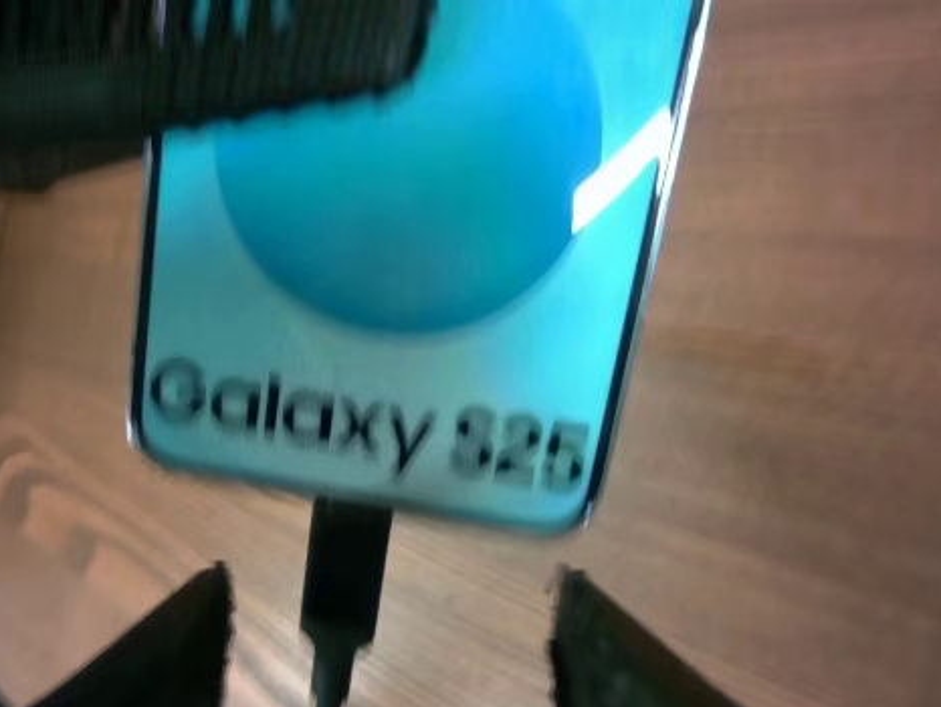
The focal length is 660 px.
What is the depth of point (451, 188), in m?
0.09
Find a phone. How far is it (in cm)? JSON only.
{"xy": [402, 239], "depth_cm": 8.9}
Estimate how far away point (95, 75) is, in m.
0.08
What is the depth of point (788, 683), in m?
0.26
